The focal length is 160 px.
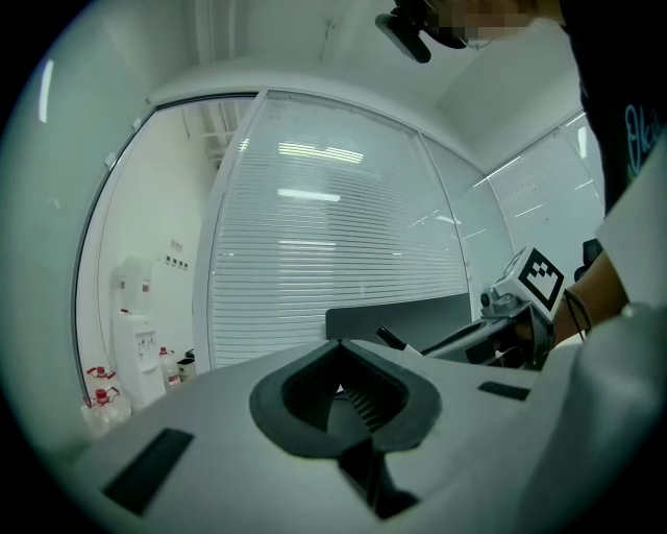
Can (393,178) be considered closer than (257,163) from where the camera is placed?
No

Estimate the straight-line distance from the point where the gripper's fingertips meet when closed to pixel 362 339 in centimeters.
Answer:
43.2

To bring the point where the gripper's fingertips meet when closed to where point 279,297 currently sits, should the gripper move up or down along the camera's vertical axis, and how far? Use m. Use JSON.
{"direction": "down", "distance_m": 0.059}

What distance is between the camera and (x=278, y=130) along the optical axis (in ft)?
2.085

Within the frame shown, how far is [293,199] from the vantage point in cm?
56.8

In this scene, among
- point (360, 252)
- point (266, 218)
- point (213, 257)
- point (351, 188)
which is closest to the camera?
point (213, 257)

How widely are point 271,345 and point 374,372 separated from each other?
0.476m

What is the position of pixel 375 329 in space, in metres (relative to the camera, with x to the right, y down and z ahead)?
(0.135, 0.229, 0.508)

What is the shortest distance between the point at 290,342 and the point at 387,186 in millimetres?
811

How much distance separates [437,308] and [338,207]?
61.2cm

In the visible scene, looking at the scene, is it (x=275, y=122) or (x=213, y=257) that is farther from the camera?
(x=275, y=122)

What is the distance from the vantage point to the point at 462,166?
118.3 centimetres

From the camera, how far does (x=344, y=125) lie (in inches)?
30.90

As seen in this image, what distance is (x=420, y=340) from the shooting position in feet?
1.809

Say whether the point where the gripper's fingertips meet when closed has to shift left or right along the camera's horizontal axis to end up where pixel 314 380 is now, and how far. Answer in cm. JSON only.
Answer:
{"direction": "left", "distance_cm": 2.0}

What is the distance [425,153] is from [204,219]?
1.463 metres

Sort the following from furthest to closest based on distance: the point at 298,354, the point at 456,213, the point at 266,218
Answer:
the point at 456,213 > the point at 266,218 > the point at 298,354

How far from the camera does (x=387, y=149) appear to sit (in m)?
0.836

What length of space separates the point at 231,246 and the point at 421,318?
756 millimetres

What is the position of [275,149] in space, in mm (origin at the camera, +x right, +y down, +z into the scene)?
(-278, -517, 602)

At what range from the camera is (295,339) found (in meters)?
0.460

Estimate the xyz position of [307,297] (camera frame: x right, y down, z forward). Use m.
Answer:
(-0.093, 0.115, 0.502)

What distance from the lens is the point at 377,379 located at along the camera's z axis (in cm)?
6.5

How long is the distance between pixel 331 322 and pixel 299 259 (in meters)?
0.235

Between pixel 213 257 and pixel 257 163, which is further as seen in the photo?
pixel 257 163

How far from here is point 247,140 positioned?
22.47 inches

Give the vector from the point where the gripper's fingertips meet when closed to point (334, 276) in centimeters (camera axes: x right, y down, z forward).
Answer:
(-1.6, -0.3, 43.4)
